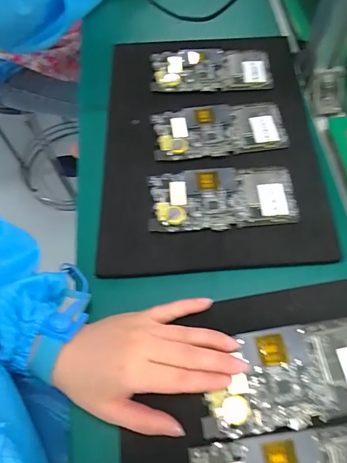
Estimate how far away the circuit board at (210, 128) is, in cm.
42.4
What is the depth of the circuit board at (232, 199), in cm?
38.4
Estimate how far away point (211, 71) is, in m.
0.464
